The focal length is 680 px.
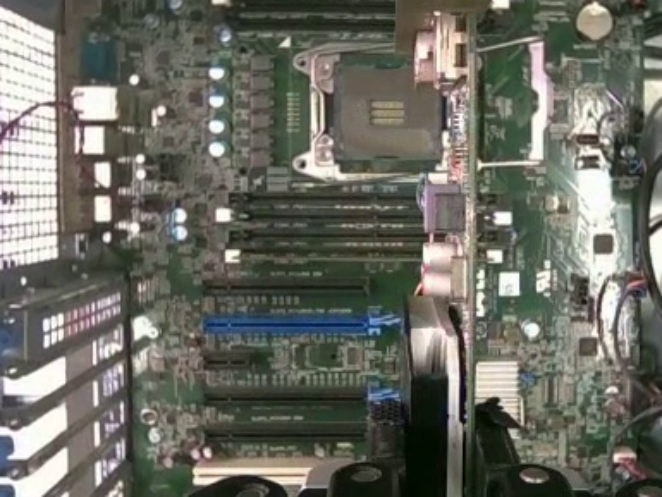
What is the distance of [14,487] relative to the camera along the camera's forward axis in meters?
0.287

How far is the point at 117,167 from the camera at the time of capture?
374mm

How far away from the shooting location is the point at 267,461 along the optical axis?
1.265 ft

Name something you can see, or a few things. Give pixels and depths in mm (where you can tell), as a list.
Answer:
- motherboard (288,190): 376 mm
- gpu (444,294)

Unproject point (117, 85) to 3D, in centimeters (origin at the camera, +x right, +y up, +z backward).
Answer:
(-11.4, 8.9, -37.6)

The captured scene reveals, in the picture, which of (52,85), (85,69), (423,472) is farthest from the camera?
(85,69)

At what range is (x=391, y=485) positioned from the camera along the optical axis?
0.357ft

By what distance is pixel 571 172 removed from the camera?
361mm

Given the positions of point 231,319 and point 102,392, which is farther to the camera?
point 231,319

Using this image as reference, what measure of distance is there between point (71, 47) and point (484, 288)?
9.85 inches

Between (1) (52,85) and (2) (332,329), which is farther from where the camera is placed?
(2) (332,329)

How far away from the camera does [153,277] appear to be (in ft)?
1.270

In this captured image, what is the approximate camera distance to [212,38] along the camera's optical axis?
37.2 cm

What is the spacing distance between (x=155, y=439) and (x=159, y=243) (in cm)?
11.0

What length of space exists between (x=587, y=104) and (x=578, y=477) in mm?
211

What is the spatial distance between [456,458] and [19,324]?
20.6 centimetres

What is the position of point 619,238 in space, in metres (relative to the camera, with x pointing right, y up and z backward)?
(0.161, 0.006, -0.362)

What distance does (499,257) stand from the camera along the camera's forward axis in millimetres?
356
